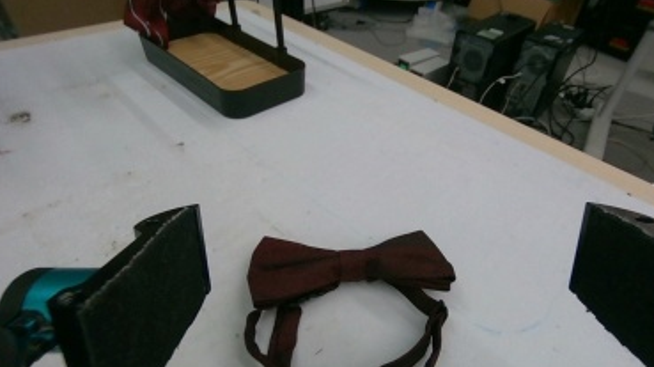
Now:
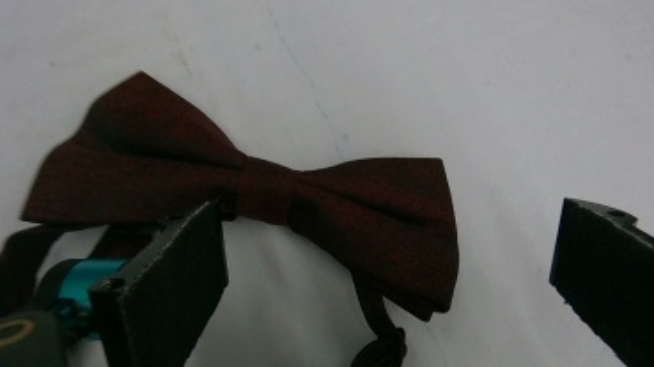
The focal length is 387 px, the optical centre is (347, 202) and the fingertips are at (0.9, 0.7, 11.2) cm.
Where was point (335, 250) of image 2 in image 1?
[392, 277]
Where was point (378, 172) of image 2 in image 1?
[396, 242]
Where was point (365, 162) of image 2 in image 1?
[389, 240]
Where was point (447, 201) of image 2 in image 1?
[434, 245]
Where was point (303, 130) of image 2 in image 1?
[349, 240]
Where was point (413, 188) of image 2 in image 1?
[415, 244]
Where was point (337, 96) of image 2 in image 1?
[358, 221]
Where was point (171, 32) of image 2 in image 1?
[264, 218]
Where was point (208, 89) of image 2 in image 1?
[294, 236]
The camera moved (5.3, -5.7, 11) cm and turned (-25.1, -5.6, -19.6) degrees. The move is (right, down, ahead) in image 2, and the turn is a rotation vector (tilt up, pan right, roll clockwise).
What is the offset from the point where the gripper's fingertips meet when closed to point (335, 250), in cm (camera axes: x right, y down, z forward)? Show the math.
Same point in image 1: (392, 277)
Lens distortion: small
With the camera's turn undone = (392, 277) rotated by (25.1, 5.6, 19.6) degrees = (432, 126)
Shift in y = 126 − 250 = -124 px
Pixels from centre = 126 − 202 = -76 px
Depth = (focal length × move down − pixels from centre × move ahead) / shift = (387 × (-5.7) − (-76) × 11) / (-124) = (-2205.9 − (-836)) / (-124) = -1369.9 / (-124) = 11.0 cm
Right of the camera = (x − centre x) × depth / focal length = (335 − 347) × 11.0 / 387 = -0.3 cm
Down from the camera = (y − centre y) × depth / focal length = (250 − 202) × 11.0 / 387 = 1.4 cm
From the fingertips = (right, down, depth) − fingertips = (-0.3, 1.4, 11.0) − (0.9, 0.7, 11.2) = (-1.2, 0.7, -0.2) cm
Between the fingers? yes
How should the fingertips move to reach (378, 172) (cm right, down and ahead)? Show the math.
Same point in image 1: (396, 242)
Lens distortion: small
With the camera's turn undone = (396, 242) rotated by (25.1, 5.6, 19.6) degrees = (451, 92)
Shift in y = 92 − 172 = -80 px
Pixels from centre = 92 − 202 = -110 px
Depth = (focal length × move down − pixels from centre × move ahead) / shift = (387 × (-5.7) − (-110) × 11) / (-80) = (-2205.9 − (-1210)) / (-80) = -995.9 / (-80) = 12.4 cm
Right of the camera = (x − centre x) × depth / focal length = (378 − 347) × 12.4 / 387 = 1.0 cm
Down from the camera = (y − centre y) × depth / focal length = (172 − 202) × 12.4 / 387 = -1.0 cm
From the fingertips = (right, down, depth) − fingertips = (1.0, -1.0, 12.4) − (0.9, 0.7, 11.2) = (0.1, -1.7, 1.2) cm
Between the fingers? no
